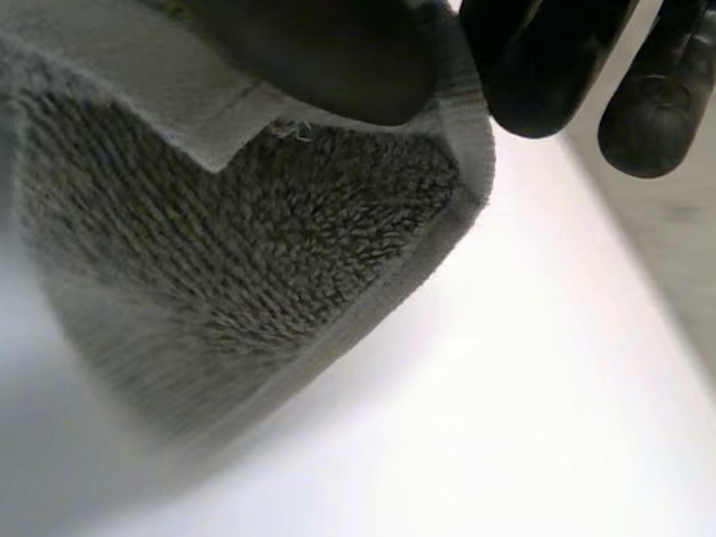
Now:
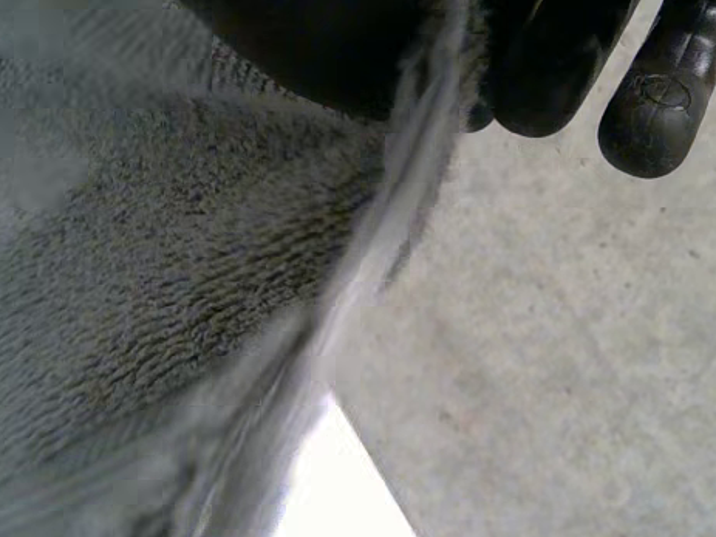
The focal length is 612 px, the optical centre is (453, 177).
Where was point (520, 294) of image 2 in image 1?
out of view
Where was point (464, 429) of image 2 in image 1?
out of view
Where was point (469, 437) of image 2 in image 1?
out of view
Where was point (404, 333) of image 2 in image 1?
out of view
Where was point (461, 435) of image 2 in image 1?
out of view
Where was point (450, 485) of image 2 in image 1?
out of view
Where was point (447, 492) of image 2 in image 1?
out of view
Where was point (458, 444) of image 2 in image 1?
out of view
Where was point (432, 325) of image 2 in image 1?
out of view
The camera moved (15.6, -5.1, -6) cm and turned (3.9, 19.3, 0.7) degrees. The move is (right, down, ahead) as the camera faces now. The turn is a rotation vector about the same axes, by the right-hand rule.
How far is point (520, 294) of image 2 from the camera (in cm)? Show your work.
Same point in image 1: out of view, so can't triangulate
Estimated depth: about 69.1 cm
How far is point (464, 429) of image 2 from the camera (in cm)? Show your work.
Same point in image 1: out of view, so can't triangulate
Estimated depth: about 70.4 cm
